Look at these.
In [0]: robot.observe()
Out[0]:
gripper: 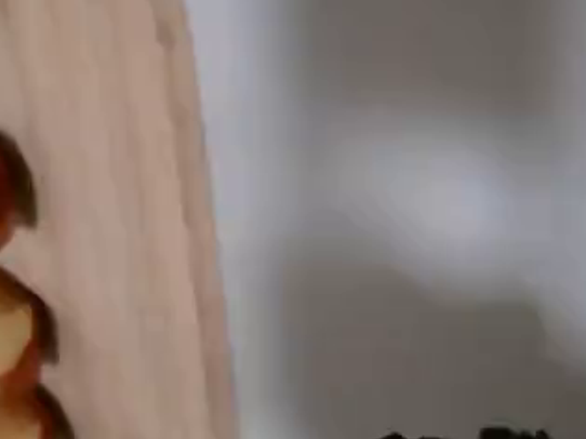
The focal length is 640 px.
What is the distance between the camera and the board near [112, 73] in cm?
11.9 cm

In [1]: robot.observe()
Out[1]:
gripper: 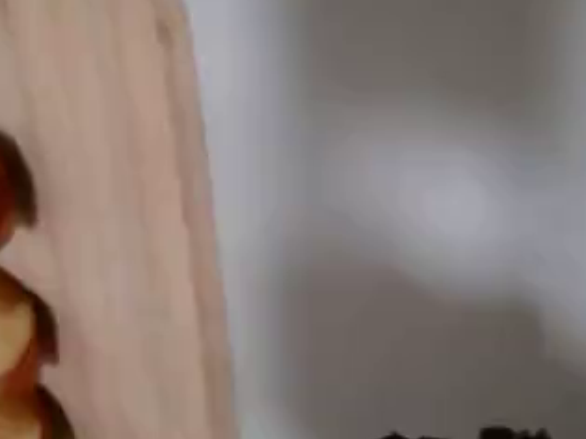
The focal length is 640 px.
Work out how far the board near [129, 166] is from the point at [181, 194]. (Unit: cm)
1.4 cm

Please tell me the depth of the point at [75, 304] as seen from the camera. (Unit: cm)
15.7 cm

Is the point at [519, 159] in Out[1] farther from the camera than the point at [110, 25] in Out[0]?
No

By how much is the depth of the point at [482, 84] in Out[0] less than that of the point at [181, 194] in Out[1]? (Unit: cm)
4.1 cm

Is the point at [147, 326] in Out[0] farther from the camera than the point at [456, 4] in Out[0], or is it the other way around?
The point at [147, 326] in Out[0]

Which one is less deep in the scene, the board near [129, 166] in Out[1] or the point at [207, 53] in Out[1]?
The point at [207, 53] in Out[1]

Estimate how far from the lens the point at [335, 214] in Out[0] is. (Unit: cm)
10.0 cm

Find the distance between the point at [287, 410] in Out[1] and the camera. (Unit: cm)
12.6 cm

